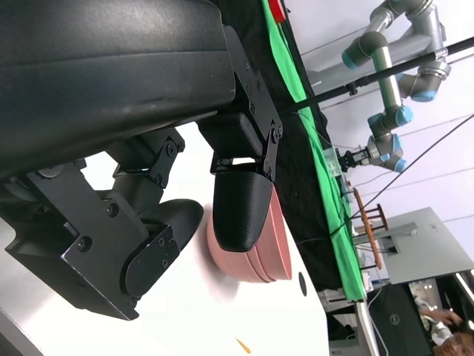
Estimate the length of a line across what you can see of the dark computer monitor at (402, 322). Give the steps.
True size: about 20.0 cm
Edge pixels: (380, 332), (419, 316)
Size in pixels = sqrt((419 - 380)^2 + (332 - 316)^2) = 42 px
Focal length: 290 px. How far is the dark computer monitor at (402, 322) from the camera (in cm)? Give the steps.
Depth = focal length * true size / size in pixels = 290 * 20.0 / 42 = 138.1 cm
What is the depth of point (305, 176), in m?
1.03
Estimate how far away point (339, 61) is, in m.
2.08
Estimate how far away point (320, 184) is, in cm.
102.9
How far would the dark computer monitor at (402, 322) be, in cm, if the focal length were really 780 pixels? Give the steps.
Depth = focal length * true size / size in pixels = 780 * 20.0 / 42 = 371.4 cm
